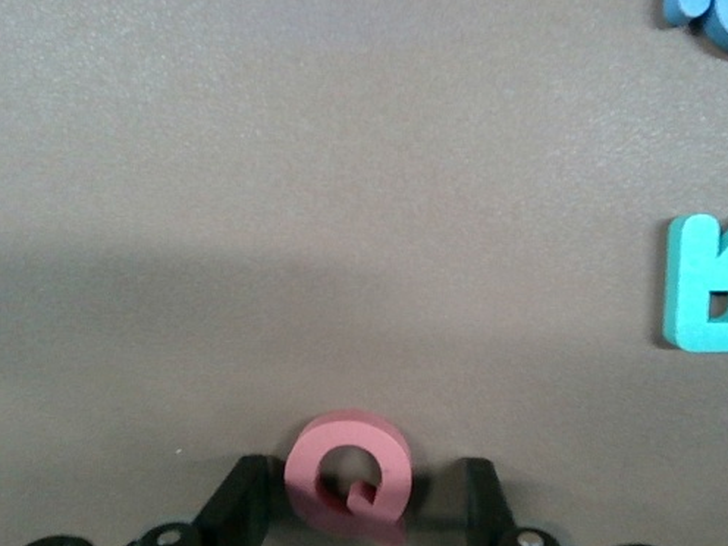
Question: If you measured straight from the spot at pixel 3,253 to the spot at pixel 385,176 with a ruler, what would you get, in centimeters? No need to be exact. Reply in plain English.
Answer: Going straight from the spot at pixel 3,253 to the spot at pixel 385,176 covers 10 cm.

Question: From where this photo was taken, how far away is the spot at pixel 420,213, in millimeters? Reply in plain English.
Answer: The spot at pixel 420,213 appears at a camera distance of 143 mm.

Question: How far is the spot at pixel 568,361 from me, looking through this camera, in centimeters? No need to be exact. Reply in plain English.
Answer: Along the camera's viewing axis, the spot at pixel 568,361 is 14 cm out.

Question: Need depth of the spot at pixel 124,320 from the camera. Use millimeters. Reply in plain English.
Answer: The range from the camera to the spot at pixel 124,320 is 151 mm.

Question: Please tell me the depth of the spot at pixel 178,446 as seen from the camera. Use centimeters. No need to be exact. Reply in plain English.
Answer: The spot at pixel 178,446 sits 15 cm from the camera.

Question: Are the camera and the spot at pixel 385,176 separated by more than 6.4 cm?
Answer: Yes

